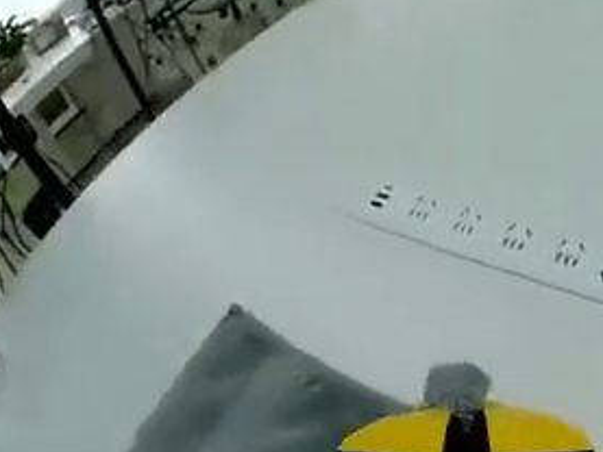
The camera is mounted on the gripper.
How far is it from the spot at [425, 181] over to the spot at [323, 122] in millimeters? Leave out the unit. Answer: 171
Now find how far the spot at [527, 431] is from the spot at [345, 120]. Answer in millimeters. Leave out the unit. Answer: 448
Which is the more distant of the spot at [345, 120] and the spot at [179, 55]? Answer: spot at [179, 55]
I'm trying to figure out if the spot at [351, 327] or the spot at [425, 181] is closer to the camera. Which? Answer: spot at [351, 327]
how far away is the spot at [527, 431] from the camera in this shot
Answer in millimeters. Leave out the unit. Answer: 87
